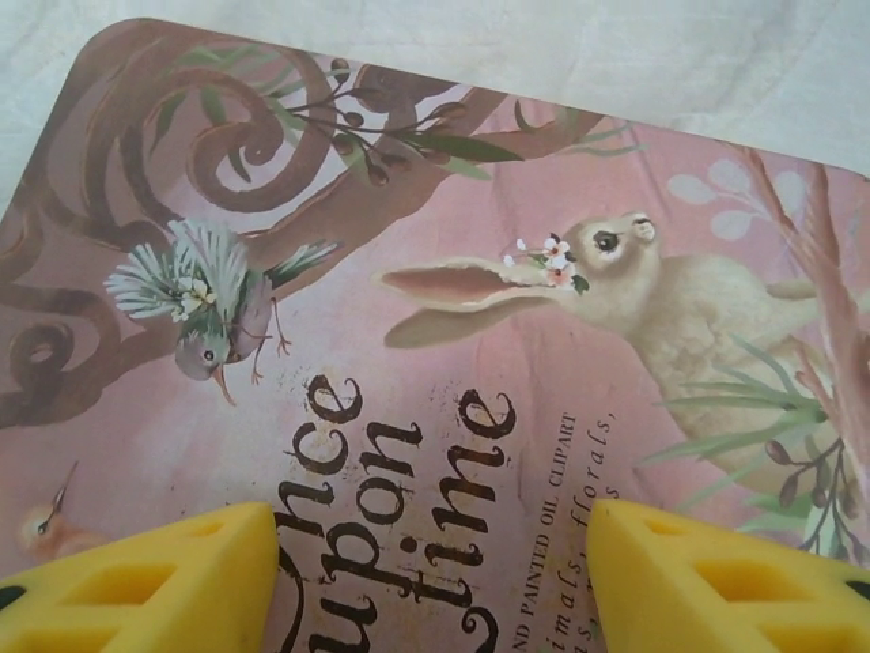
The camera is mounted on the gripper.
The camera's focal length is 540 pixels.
Tell me if the tool tip is pointed at the tin lid at pixel (409, 340) with no more than 2 inches of miss. Yes or no?
Answer: Yes
What is the depth value of the tin lid at pixel (409, 340) in inches? Digits only.
Answer: 3.9
